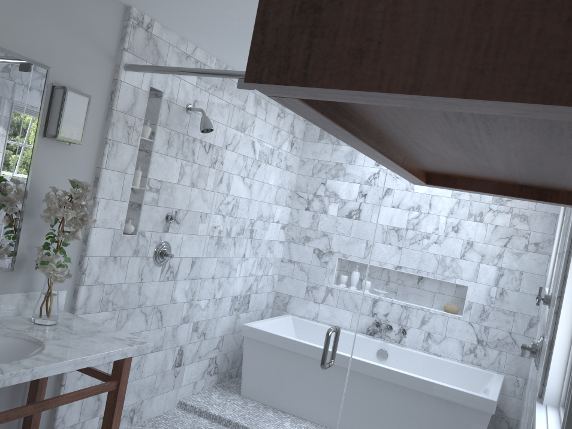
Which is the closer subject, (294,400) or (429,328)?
(294,400)

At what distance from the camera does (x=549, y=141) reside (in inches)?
20.4

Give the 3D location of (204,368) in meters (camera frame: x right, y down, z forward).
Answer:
(-0.83, 1.58, 5.45)

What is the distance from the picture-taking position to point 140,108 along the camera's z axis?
21.1 ft

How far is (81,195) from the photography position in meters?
2.36

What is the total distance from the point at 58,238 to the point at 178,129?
4.05 metres

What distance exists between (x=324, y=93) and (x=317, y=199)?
652 cm

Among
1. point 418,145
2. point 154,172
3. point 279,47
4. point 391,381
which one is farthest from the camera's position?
point 154,172

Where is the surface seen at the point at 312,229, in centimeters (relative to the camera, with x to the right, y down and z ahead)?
(34, 19, 671)

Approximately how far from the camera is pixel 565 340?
1.78 meters

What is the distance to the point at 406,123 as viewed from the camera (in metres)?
0.56

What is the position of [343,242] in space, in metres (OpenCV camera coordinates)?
(0.70, 0.35, 6.51)

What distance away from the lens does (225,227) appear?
6080mm

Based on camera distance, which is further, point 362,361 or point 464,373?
point 464,373

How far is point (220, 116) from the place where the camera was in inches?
264

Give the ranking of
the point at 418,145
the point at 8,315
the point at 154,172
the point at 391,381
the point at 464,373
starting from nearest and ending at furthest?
1. the point at 418,145
2. the point at 8,315
3. the point at 391,381
4. the point at 464,373
5. the point at 154,172

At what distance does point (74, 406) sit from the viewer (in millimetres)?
5024

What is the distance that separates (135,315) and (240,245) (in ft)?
4.79

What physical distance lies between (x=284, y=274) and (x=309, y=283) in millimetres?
350

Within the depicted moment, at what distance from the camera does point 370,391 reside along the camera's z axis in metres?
4.96

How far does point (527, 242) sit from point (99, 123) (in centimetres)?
526

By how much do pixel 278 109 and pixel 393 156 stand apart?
6.66 meters
